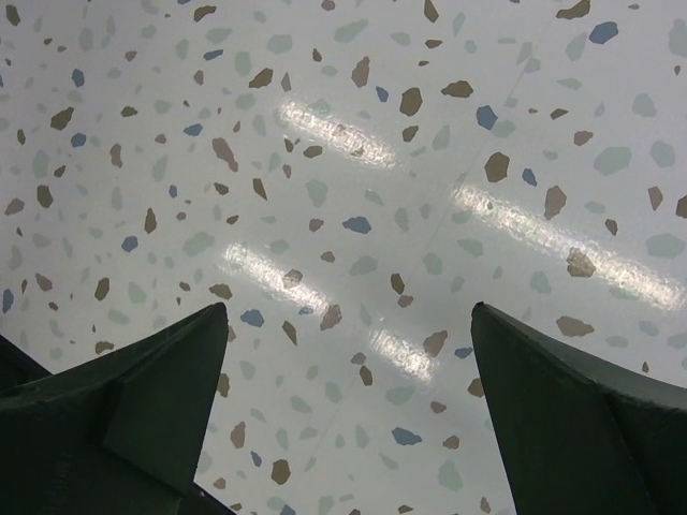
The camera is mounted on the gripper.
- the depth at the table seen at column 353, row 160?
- 28.8 cm
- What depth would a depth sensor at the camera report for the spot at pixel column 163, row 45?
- 32.4 cm
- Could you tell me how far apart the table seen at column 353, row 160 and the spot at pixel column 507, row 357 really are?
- 20.2 cm
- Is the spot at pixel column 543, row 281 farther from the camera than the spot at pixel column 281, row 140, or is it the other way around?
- The spot at pixel column 281, row 140
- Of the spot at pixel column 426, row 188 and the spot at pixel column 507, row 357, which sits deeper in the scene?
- The spot at pixel column 426, row 188
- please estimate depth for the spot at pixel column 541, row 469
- 9.5 cm
